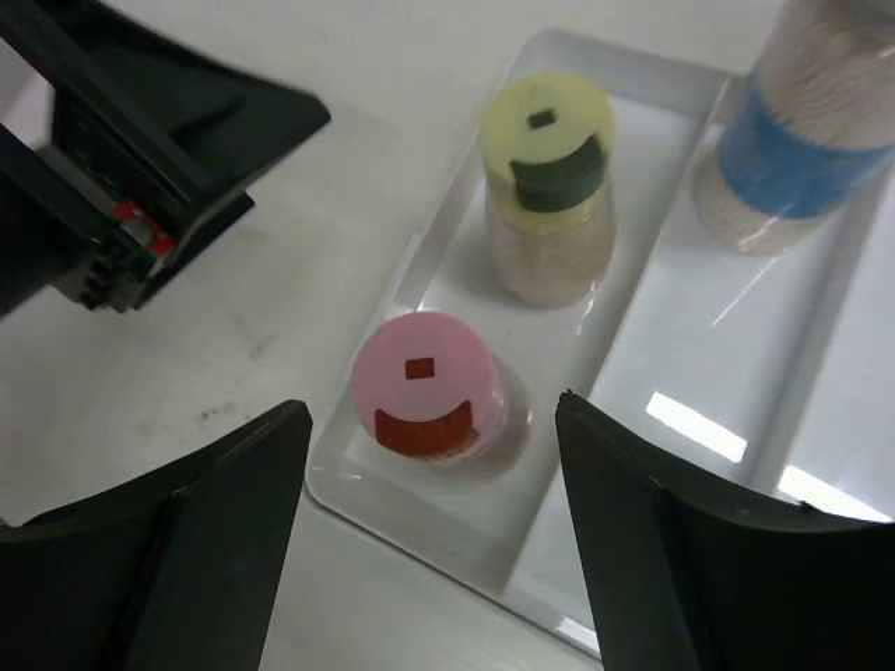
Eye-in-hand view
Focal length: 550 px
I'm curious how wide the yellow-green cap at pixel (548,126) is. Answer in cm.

4.3 centimeters

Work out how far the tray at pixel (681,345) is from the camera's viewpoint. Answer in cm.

26.5 centimeters

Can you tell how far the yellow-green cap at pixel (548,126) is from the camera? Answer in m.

0.187 meters

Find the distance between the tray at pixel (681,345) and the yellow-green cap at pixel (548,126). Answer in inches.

5.3 inches

